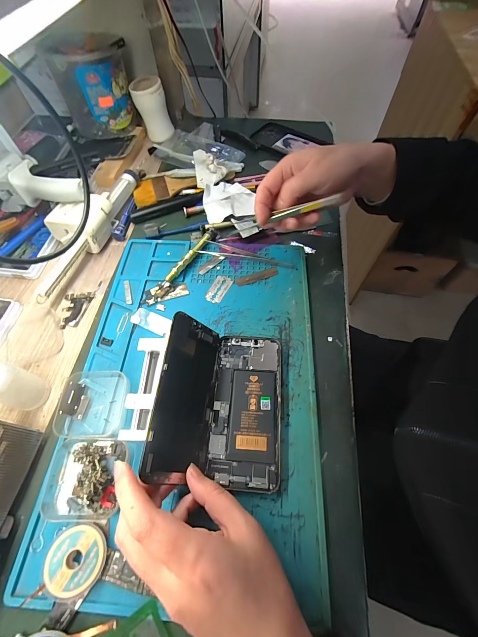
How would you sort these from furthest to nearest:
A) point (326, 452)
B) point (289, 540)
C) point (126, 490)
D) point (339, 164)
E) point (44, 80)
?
1. point (44, 80)
2. point (339, 164)
3. point (326, 452)
4. point (289, 540)
5. point (126, 490)

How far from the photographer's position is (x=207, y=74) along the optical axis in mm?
1001

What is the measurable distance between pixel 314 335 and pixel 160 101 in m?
0.471

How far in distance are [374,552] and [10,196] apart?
69.8cm

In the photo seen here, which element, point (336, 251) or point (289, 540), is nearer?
point (289, 540)

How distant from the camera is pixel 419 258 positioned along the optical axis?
107.5 centimetres

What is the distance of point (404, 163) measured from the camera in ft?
1.095

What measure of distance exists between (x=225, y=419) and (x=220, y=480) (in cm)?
5.1

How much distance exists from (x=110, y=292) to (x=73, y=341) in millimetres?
73

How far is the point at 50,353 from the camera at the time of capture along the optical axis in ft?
1.028

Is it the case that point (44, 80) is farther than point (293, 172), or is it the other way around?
point (44, 80)

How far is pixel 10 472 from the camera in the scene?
0.232 metres

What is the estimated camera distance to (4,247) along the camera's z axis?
385 mm

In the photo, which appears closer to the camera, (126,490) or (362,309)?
(126,490)

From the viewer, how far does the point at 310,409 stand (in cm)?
27.4

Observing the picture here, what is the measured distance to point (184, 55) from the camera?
0.436 m

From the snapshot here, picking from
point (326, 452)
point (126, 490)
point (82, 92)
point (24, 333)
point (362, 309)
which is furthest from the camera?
point (362, 309)

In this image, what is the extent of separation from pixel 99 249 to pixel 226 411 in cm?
27.9

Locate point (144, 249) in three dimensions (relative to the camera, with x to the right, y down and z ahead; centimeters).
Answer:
(-13.0, -9.5, 38.1)

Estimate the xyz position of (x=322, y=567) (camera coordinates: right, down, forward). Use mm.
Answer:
(65, 194, 215)

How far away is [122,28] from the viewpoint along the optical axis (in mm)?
472

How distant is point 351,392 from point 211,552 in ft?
0.628

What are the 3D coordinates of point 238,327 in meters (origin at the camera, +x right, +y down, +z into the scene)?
(0.000, 0.010, 0.321)
